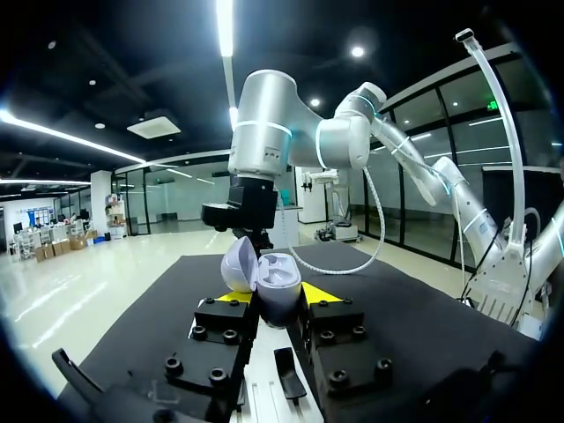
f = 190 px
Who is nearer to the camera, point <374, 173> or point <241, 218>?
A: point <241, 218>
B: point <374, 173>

A

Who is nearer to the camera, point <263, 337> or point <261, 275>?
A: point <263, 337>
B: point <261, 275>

B

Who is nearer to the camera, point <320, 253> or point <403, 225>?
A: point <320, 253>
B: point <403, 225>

A

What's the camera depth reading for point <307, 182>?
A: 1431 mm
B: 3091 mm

B

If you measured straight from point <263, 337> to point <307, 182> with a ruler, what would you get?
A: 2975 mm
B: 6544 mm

A

